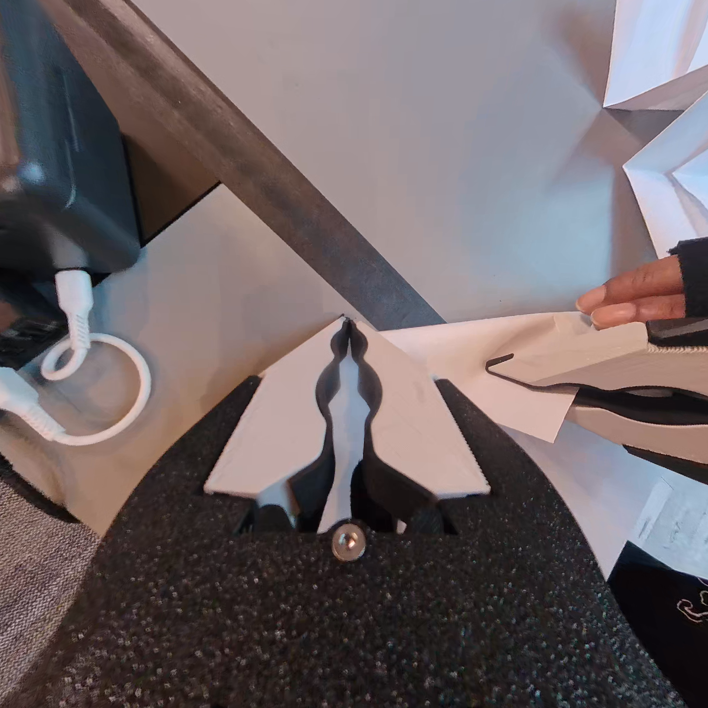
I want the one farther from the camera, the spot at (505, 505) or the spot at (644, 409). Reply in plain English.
Probably the spot at (644, 409).

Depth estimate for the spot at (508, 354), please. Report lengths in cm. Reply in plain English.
Maybe 15.4 cm.

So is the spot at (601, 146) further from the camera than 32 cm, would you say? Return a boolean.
False

